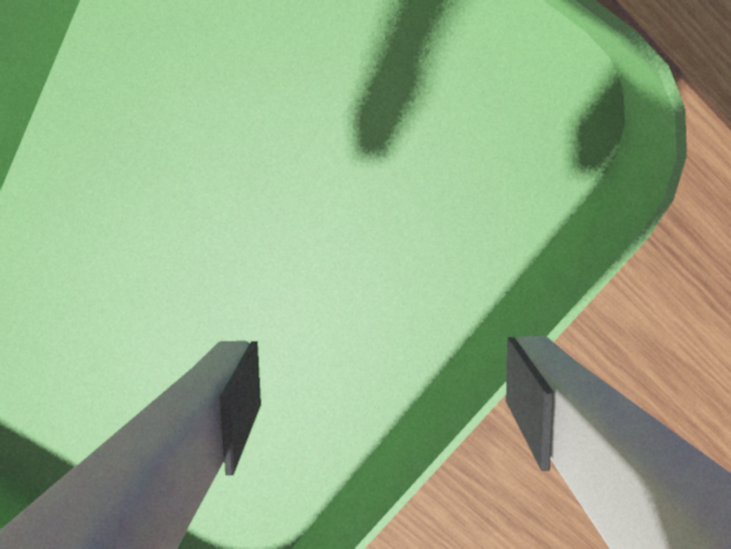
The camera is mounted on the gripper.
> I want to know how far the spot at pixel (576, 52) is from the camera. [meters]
0.205 m
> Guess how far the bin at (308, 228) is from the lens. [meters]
0.237 m
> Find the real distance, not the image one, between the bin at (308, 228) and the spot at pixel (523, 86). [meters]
0.088 m
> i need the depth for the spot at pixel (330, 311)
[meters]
0.249 m
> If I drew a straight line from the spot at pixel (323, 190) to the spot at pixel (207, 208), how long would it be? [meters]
0.044 m
